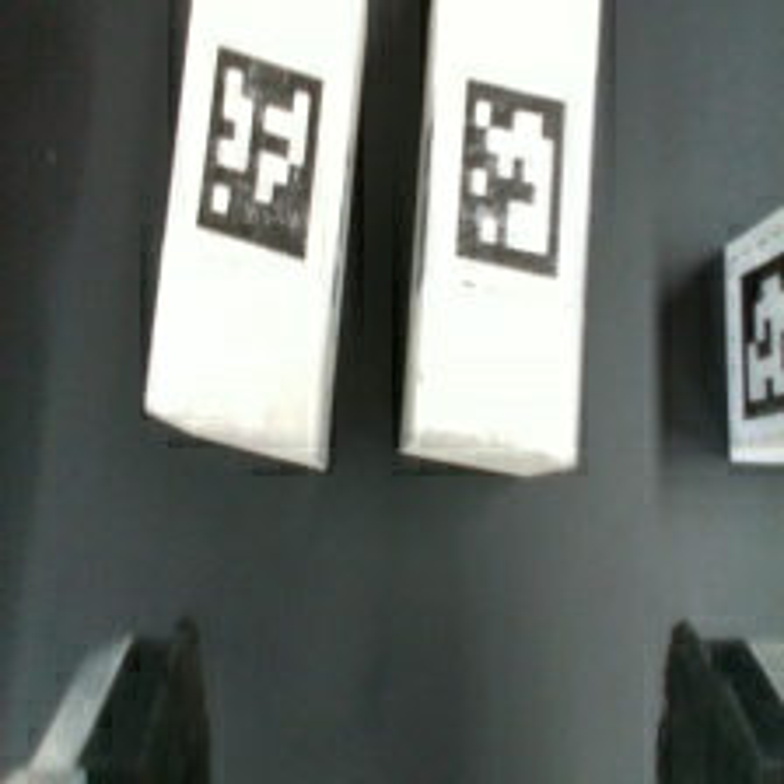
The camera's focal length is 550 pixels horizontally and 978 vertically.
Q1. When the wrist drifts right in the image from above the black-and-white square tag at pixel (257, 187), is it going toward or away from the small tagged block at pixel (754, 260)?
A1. Toward

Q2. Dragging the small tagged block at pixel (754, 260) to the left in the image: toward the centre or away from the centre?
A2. Toward the centre

